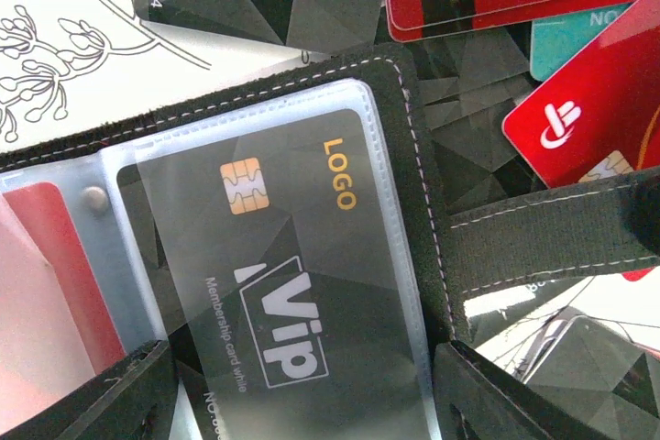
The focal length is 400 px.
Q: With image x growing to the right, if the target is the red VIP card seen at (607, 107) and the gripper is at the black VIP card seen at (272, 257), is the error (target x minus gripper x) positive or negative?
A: positive
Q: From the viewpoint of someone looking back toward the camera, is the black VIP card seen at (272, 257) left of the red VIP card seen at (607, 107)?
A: no
